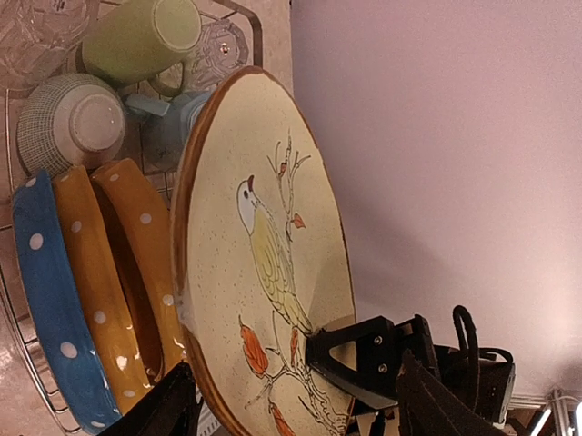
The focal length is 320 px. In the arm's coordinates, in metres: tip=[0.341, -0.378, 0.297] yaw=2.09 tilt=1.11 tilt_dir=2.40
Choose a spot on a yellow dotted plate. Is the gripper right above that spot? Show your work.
Yellow dotted plate: at (105, 311)
Spot straight below the gripper: (246, 362)
Offset right in the image ≈ -0.007 m
Offset up in the image ≈ 0.002 m
Image right, in the arm's axes = (cos(yaw), sin(yaw)) = (cos(2.09), sin(2.09)) = (-0.496, 0.868)
Image up, in the arm's axes = (-sin(yaw), cos(yaw)) = (-0.868, -0.496)
Move = offset right × image right + offset up × image up = -0.007 × (-0.496, 0.868) + 0.002 × (-0.868, -0.496) = (0.002, -0.007) m
Goal = tip + move = (0.341, -0.378) + (0.002, -0.007) = (0.343, -0.385) m
Distance to move = √(0.002² + (-0.007)²) = 0.007 m
Lined up (within 0.02 m)? 0.007 < 0.02, so yes
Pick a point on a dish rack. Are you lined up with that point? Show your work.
Dish rack: at (21, 312)
Spot straight below the gripper: (246, 362)
Offset right in the image ≈ -0.015 m
Offset up in the image ≈ -0.055 m (measured in the arm's xy plane; from this camera angle, the point appears above the landing spot)
Image right, in the arm's axes = (cos(yaw), sin(yaw)) = (cos(2.09), sin(2.09)) = (-0.496, 0.868)
Image up, in the arm's axes = (-sin(yaw), cos(yaw)) = (-0.868, -0.496)
Move = offset right × image right + offset up × image up = -0.015 × (-0.496, 0.868) + (-0.055) × (-0.868, -0.496) = (0.055, 0.014) m
Goal = tip + move = (0.341, -0.378) + (0.055, 0.014) = (0.396, -0.364) m
Distance to move = √(0.055² + 0.014²) = 0.057 m
Lined up (within 0.02 m)? 0.057 ≥ 0.02, so no
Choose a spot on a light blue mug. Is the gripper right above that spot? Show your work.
Light blue mug: at (168, 124)
Spot straight below the gripper: (246, 362)
Offset right in the image ≈ 0.115 m (measured in the arm's xy plane; from this camera angle, the point appears left of the landing spot)
Offset up in the image ≈ 0.105 m
Image right, in the arm's axes = (cos(yaw), sin(yaw)) = (cos(2.09), sin(2.09)) = (-0.496, 0.868)
Image up, in the arm's axes = (-sin(yaw), cos(yaw)) = (-0.868, -0.496)
Move = offset right × image right + offset up × image up = 0.115 × (-0.496, 0.868) + 0.105 × (-0.868, -0.496) = (-0.148, 0.048) m
Goal = tip + move = (0.341, -0.378) + (-0.148, 0.048) = (0.193, -0.330) m
Distance to move = √((-0.148)² + 0.048²) = 0.156 m
Lined up (within 0.02 m)? 0.156 ≥ 0.02, so no
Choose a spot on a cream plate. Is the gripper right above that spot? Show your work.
Cream plate: at (259, 259)
Spot straight below the gripper: (246, 362)
Offset right in the image ≈ 0.033 m
Offset up in the image ≈ 0.027 m
Image right, in the arm's axes = (cos(yaw), sin(yaw)) = (cos(2.09), sin(2.09)) = (-0.496, 0.868)
Image up, in the arm's axes = (-sin(yaw), cos(yaw)) = (-0.868, -0.496)
Move = offset right × image right + offset up × image up = 0.033 × (-0.496, 0.868) + 0.027 × (-0.868, -0.496) = (-0.040, 0.015) m
Goal = tip + move = (0.341, -0.378) + (-0.040, 0.015) = (0.301, -0.363) m
Distance to move = √((-0.040)² + 0.015²) = 0.043 m
Lined up (within 0.02 m)? 0.043 ≥ 0.02, so no
